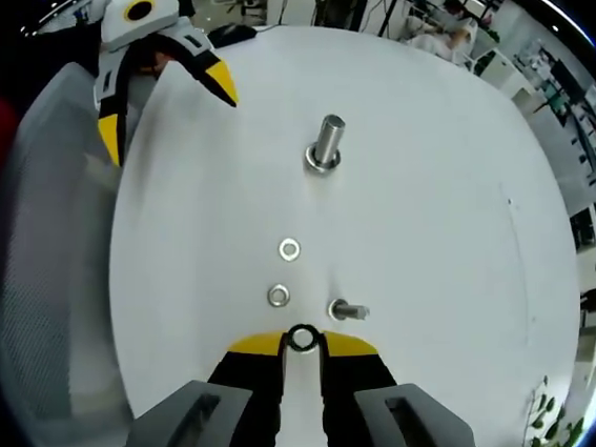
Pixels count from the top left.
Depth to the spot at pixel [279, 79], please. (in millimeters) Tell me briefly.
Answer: 278 millimeters, roughly.
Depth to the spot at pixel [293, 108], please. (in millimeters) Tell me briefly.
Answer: 257 millimeters, roughly.
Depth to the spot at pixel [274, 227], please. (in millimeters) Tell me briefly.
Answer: 203 millimeters, roughly.
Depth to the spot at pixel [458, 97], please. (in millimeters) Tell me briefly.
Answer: 347 millimeters, roughly.
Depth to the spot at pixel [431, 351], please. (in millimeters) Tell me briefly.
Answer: 174 millimeters, roughly.
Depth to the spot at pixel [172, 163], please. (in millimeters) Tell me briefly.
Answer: 216 millimeters, roughly.
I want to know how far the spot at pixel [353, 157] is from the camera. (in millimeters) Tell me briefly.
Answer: Looks like 239 millimeters.
